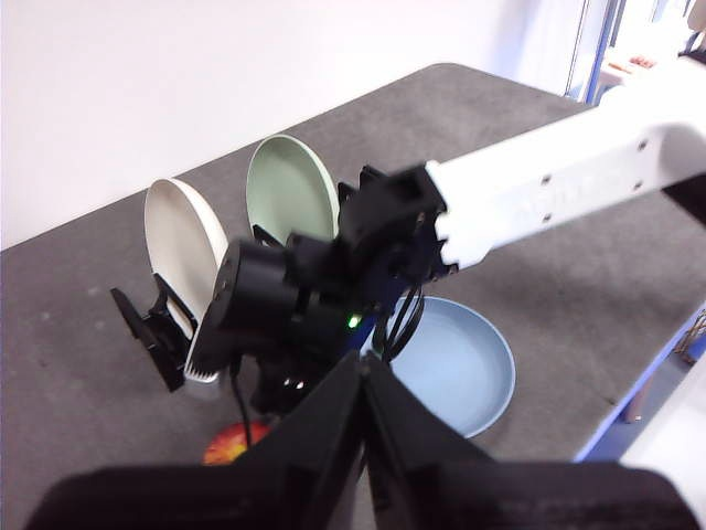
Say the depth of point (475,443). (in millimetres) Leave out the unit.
503

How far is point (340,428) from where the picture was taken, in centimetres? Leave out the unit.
9.0

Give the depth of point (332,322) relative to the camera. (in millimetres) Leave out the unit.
348

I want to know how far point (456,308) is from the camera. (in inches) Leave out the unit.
23.9

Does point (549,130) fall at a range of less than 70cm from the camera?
Yes

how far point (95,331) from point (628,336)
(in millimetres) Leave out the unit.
650

